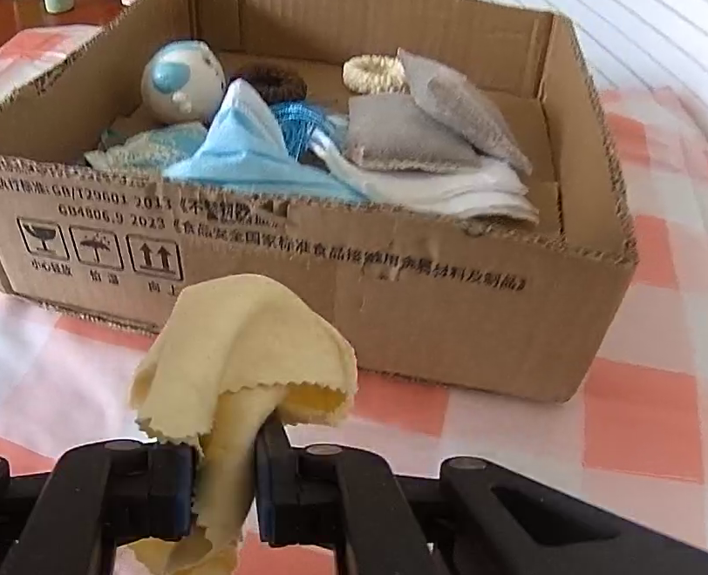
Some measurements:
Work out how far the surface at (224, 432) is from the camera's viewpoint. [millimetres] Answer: 123
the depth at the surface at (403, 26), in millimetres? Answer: 400
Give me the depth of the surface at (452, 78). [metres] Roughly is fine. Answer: 0.30
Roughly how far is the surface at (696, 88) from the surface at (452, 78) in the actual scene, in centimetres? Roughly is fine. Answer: 29
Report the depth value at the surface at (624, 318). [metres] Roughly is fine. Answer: 0.29
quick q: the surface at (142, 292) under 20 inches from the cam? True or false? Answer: true
